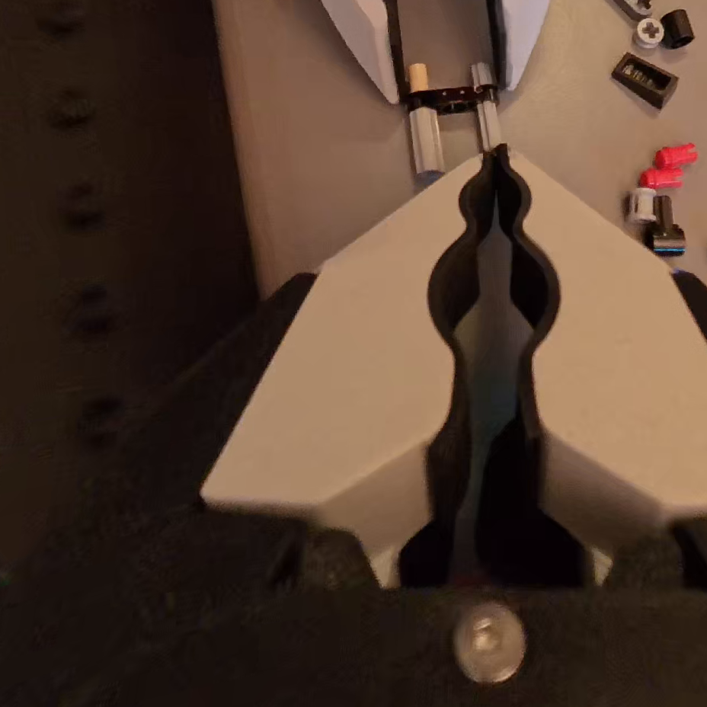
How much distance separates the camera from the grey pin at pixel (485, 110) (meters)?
The camera is 0.14 meters from the grey pin at pixel (485, 110).
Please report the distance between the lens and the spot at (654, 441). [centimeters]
Somewhere near 7 centimeters.
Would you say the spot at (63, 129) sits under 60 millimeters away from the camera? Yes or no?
No
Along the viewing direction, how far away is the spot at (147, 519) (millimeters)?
I'd estimate 73 millimeters.
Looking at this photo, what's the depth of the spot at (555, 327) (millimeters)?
Depth: 83 millimeters.
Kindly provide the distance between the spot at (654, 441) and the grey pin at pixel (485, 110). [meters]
About 0.10 meters apart.
